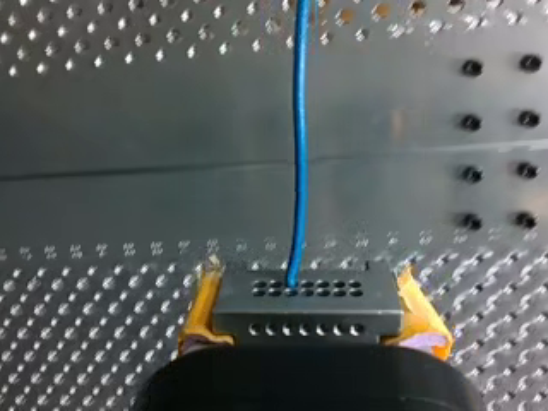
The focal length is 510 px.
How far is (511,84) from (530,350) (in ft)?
0.55

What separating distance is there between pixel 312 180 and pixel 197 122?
0.08m

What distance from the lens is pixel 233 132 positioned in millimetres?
321

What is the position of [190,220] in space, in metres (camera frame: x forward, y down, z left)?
(0.344, 0.010, 0.055)

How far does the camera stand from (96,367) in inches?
15.57

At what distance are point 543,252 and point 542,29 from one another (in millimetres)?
127

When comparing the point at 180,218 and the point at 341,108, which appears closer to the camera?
the point at 341,108

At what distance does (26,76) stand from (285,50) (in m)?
0.17

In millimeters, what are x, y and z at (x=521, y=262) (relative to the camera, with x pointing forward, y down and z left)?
(309, 35, -151)

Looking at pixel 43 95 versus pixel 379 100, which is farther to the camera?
pixel 43 95

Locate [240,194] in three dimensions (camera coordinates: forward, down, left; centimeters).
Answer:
(33.2, -0.7, 2.1)

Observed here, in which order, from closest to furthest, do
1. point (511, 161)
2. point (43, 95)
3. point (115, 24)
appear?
point (511, 161)
point (115, 24)
point (43, 95)

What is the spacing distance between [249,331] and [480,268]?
0.806 ft

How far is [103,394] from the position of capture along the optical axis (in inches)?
15.82

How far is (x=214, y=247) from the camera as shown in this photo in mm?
347

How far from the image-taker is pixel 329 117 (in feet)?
1.00

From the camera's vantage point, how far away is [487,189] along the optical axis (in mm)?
300

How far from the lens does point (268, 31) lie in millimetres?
299

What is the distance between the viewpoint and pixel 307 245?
333mm

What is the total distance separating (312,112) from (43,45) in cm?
17.1

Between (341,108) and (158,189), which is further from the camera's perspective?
(158,189)

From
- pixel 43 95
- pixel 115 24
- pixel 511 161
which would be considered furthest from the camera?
pixel 43 95

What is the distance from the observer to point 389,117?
29.9 cm
